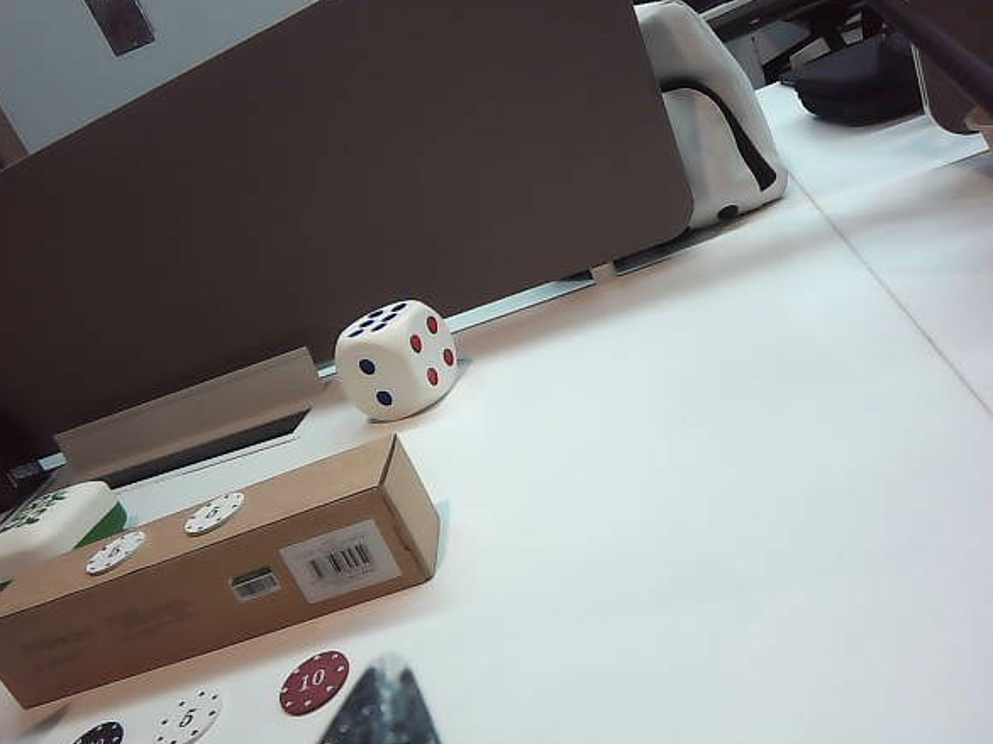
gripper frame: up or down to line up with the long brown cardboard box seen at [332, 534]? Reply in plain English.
To aim directly at the long brown cardboard box seen at [332, 534], the end effector must shift, in its own frame, down.

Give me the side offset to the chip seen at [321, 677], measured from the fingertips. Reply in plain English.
7 cm to the left, roughly.

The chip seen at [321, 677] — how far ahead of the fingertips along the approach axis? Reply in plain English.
19 cm from the fingertips.

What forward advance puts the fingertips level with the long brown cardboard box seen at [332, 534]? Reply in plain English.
Something like 26 cm.

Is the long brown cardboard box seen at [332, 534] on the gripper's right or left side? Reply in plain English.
It's left for the long brown cardboard box seen at [332, 534].

